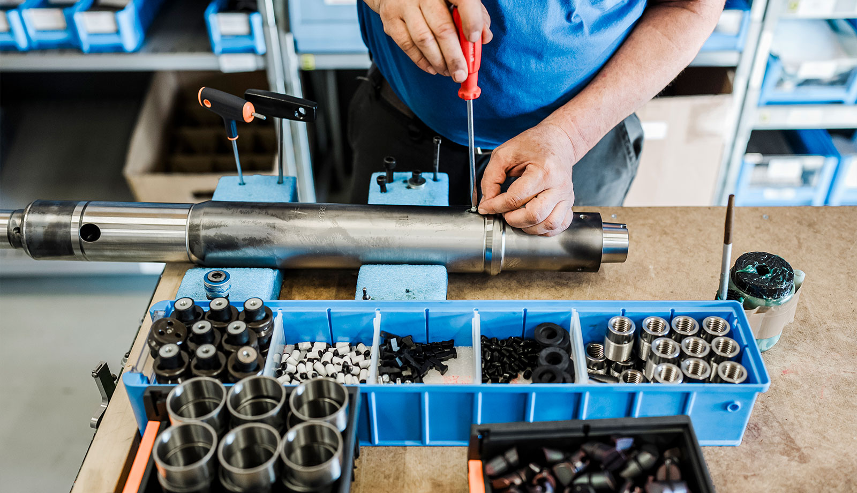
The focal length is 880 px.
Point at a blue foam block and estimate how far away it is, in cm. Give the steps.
Position in the image: (238, 282)
Opposite edges: (178, 286), (282, 283)
Apparent size = √((282 − 178)² + (286 − 283)²) = 104 px
Real size ≈ 10.0 cm
Distance = focal length × real size / apparent size = 880 × 10.0 / 104 = 84.6 cm
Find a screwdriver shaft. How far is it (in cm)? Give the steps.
Position in the image: (471, 156)
Opposite edges: (469, 99), (474, 212)
Apparent size = √((474 − 469)² + (212 − 99)²) = 113 px
Real size ≈ 10.9 cm
Distance = focal length × real size / apparent size = 880 × 10.9 / 113 = 84.9 cm
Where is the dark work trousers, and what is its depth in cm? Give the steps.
Position in the image: (418, 151)
Opposite edges: (348, 133), (636, 171)
Apparent size = √((636 − 348)² + (171 − 133)²) = 290 px
Real size ≈ 34.1 cm
Distance = focal length × real size / apparent size = 880 × 34.1 / 290 = 103.5 cm
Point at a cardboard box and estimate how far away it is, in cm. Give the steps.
Position in the image: (193, 139)
Opposite edges: (124, 173), (267, 86)
Apparent size = √((267 − 124)² + (173 − 86)²) = 167 px
Real size ≈ 29.7 cm
Distance = focal length × real size / apparent size = 880 × 29.7 / 167 = 156.5 cm
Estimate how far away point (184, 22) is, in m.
1.434
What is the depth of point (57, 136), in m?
1.754
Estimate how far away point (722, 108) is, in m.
1.367
